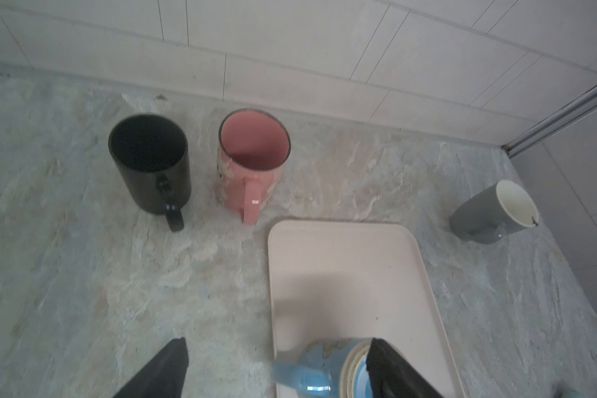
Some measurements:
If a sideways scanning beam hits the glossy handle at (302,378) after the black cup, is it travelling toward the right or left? Right
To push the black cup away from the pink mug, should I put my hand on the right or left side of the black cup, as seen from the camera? Right
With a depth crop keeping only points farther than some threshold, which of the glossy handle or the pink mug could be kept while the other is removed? The pink mug
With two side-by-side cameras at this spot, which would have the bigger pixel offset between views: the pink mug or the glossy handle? The glossy handle
